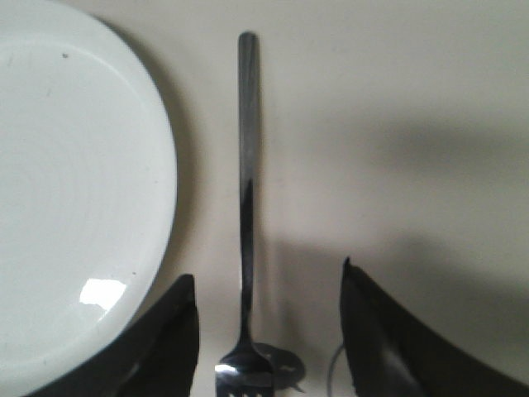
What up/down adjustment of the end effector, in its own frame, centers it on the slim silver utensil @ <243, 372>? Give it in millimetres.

Go 57 millimetres down.

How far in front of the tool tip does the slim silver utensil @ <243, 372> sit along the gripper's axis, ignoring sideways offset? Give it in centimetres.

Roughly 3.2 centimetres ahead of the tips.

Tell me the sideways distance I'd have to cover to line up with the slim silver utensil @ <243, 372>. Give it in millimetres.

11 millimetres to the left.

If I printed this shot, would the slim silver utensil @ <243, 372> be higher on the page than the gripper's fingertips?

No.

